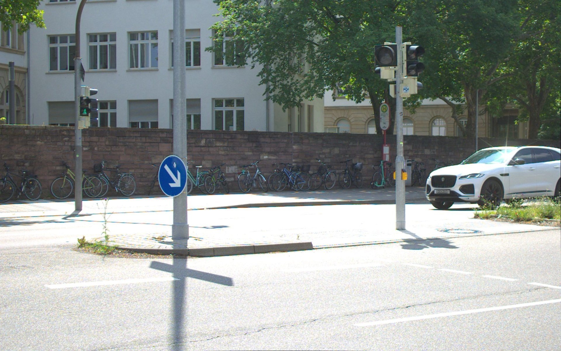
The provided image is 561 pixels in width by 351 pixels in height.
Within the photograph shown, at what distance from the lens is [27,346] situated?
24.9ft

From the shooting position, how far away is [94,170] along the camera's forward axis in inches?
1262

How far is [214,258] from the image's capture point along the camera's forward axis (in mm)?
13382

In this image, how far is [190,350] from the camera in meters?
7.65

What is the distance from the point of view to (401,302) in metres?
9.98

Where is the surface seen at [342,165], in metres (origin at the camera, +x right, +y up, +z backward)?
(2.60, 0.24, -40.60)

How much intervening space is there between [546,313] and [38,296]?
16.3 feet

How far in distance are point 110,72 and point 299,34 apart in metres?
16.4

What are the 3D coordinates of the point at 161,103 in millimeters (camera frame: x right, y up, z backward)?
(-6031, 3503, -51405)

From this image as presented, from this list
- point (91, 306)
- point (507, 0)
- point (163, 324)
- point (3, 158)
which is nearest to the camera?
point (163, 324)

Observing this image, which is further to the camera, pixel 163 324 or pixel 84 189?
pixel 84 189

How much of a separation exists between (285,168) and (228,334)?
30.0 meters

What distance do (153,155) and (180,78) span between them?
1758 centimetres

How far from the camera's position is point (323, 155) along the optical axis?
39.8m

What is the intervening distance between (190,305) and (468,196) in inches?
646

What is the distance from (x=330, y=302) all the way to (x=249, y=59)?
34.0 meters

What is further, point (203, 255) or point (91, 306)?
point (203, 255)

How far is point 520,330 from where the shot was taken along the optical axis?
861 centimetres

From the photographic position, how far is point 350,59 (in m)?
39.7

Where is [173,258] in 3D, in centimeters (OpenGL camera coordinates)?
(-138, -113, -1315)

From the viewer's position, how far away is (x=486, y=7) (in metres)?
38.9

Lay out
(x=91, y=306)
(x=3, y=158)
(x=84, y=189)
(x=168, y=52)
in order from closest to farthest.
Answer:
(x=91, y=306) < (x=84, y=189) < (x=3, y=158) < (x=168, y=52)

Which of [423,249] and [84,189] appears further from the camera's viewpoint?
[84,189]
